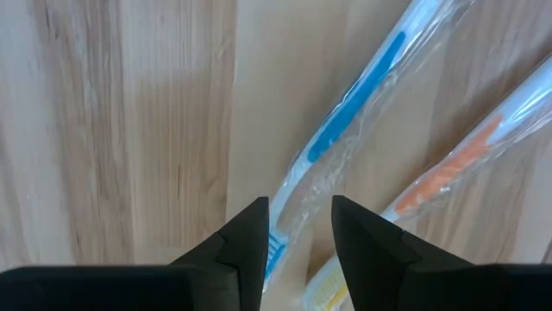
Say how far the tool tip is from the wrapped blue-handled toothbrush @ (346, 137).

37 mm

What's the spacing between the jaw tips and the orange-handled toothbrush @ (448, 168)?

75 mm

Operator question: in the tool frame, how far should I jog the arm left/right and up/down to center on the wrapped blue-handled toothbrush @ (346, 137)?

right by 20 mm / up by 22 mm

